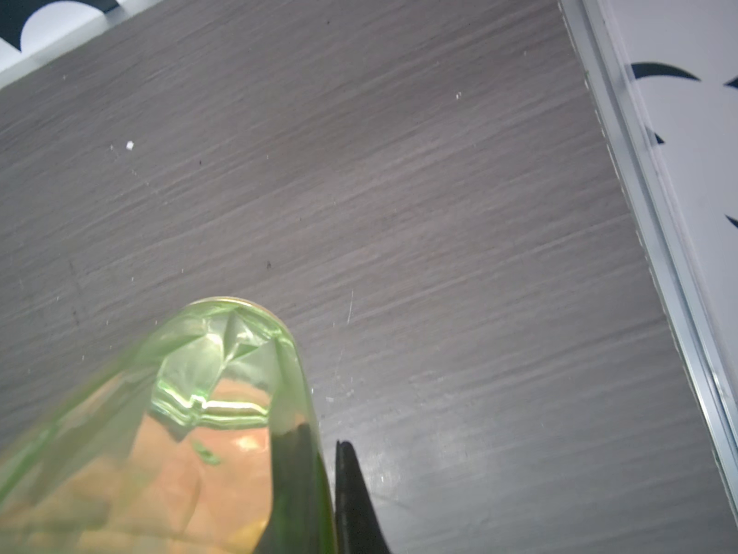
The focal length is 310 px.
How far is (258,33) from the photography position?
0.278 meters

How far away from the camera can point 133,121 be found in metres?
0.280

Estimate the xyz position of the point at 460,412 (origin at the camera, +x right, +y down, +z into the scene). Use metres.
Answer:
(0.078, 0.111, 0.279)

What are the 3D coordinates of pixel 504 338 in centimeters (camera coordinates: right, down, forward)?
(11.4, 4.9, 27.8)

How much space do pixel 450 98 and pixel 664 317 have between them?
0.790 ft

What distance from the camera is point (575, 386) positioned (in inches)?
10.92

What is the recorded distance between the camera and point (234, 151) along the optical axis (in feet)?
0.914

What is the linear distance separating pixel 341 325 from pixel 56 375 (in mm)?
303

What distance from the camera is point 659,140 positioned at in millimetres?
313

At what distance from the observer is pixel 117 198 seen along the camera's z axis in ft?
0.922

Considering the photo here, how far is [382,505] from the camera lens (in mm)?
281

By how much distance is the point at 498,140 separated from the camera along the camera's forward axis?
0.905 ft

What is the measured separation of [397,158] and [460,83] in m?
0.078

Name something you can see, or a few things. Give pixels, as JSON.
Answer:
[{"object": "tilted green glass", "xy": [207, 383]}]

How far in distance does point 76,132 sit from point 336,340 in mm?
326
